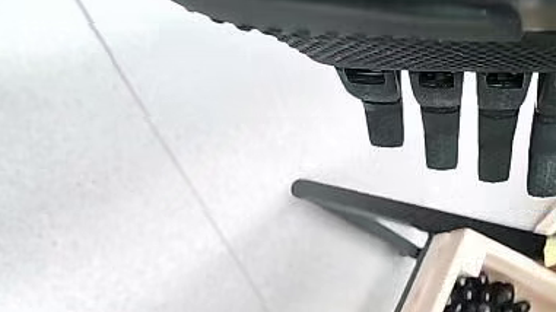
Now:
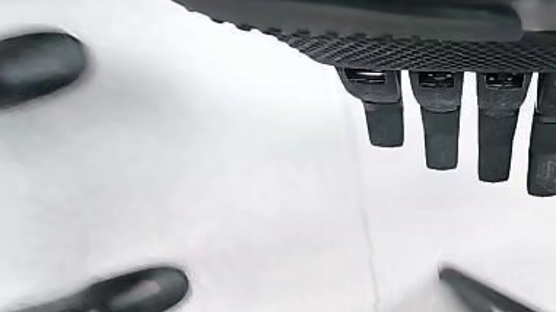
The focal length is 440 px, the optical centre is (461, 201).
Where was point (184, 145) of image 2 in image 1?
out of view
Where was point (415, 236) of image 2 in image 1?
[246, 154]
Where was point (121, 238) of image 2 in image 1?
out of view
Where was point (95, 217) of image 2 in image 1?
out of view
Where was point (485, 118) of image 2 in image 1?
on the gripper
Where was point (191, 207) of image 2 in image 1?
out of view
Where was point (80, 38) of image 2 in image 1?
out of view
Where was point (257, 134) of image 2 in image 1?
out of view
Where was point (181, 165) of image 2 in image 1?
out of view
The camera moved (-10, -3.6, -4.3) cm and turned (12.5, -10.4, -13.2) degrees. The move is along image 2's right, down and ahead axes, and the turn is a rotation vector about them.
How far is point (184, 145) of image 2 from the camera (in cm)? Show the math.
Same point in image 1: out of view, so can't triangulate
Depth ≈ 50.9 cm
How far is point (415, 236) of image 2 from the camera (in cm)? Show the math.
Same point in image 1: (246, 154)
Lens distortion: small
Without the rotation = (246, 154) rotated by (-12.5, 10.4, 13.2) degrees = (343, 214)
Shift in x = 343 - 415 = -72 px
Pixels from centre = 343 - 461 = -118 px
Depth = (focal length · move right - pixels from centre · move ahead) / shift = (440 · (-10) - (-118) · (-4.3)) / (-72) = (-4400 - 507.4) / (-72) = -4907.4 / (-72) = 68.2 cm
